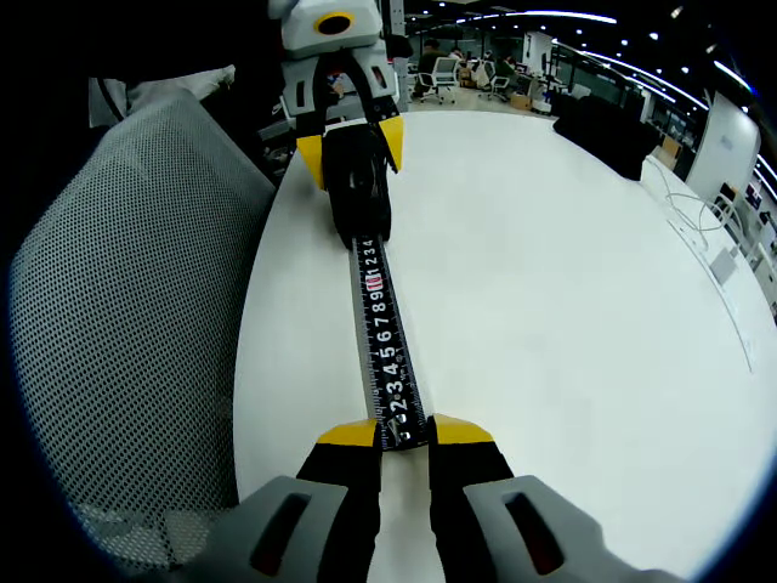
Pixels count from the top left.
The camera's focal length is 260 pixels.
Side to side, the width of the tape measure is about 0.9 inches.
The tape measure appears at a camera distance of 4.7 inches.
